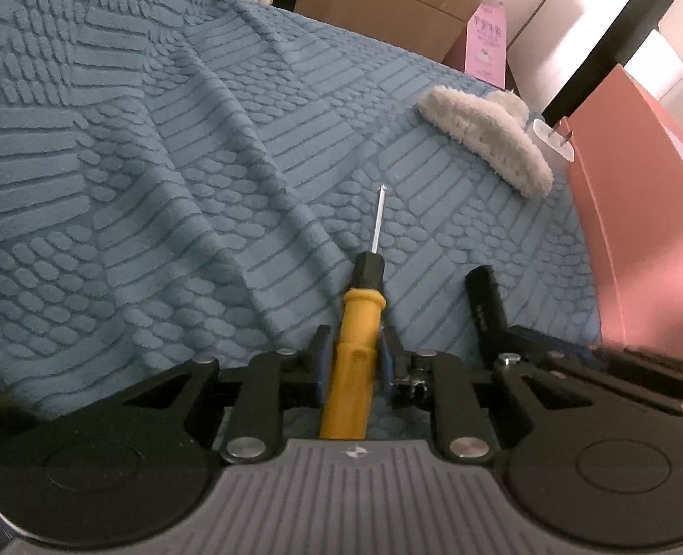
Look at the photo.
<question>Please tell me whether the spot at pixel column 467, row 197 or the spot at pixel column 296, row 366 is farther from the camera.</question>
<answer>spot at pixel column 467, row 197</answer>
<question>Depth to the spot at pixel column 636, row 247, please. Use millimeters. Leave out the unit.</question>
<answer>218</answer>
<question>Distance between the spot at pixel column 496, row 329 and the spot at pixel column 174, row 18 please
Use millimeters. Leave out the unit.</question>
<answer>326</answer>
